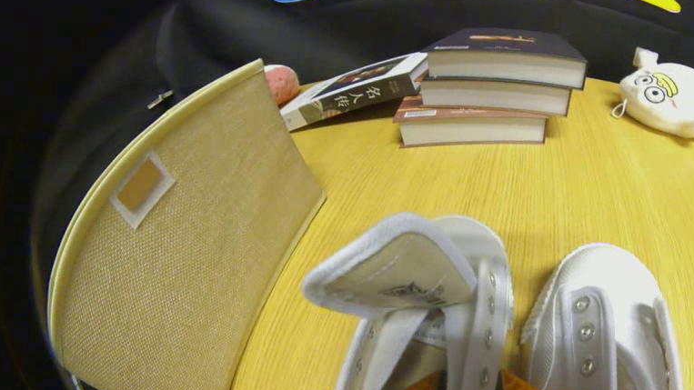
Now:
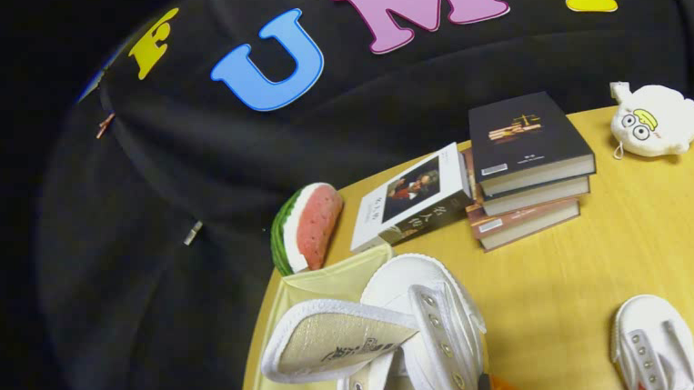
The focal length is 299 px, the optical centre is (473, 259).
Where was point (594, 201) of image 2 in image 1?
[568, 136]
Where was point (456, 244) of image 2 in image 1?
[375, 135]
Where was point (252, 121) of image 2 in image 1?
[265, 9]
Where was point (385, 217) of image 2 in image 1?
[317, 95]
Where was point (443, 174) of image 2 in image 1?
[399, 66]
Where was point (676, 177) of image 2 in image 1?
[681, 159]
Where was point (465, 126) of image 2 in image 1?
hidden
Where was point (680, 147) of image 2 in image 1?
out of view
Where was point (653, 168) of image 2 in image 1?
[656, 140]
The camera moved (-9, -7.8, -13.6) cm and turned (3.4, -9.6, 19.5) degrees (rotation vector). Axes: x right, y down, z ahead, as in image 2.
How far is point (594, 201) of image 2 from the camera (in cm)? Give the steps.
In image 1: (568, 136)
Lens distortion: too large to triangulate
Depth ~ 45.4 cm
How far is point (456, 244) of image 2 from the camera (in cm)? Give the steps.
In image 1: (375, 135)
Lens distortion: too large to triangulate
Depth ~ 50.4 cm
